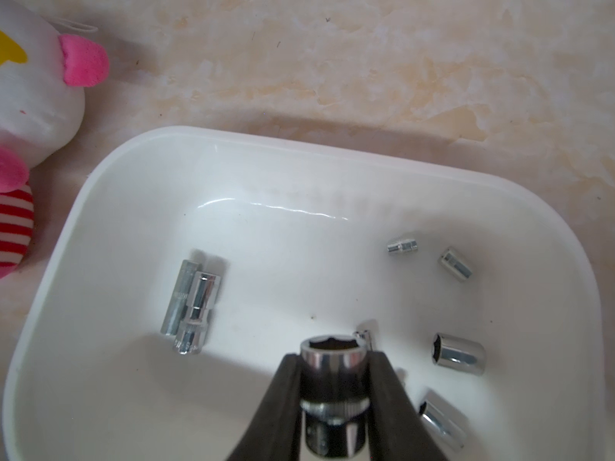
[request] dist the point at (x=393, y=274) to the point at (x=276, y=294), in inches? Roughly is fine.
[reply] about 3 in
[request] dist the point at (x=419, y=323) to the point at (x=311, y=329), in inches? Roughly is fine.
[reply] about 3 in
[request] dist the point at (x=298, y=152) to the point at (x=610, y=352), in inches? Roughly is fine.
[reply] about 9 in
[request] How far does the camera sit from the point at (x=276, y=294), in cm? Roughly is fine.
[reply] about 18 cm
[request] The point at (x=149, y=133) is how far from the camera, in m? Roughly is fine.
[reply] about 0.15 m
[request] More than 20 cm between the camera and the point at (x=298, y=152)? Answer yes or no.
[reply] no
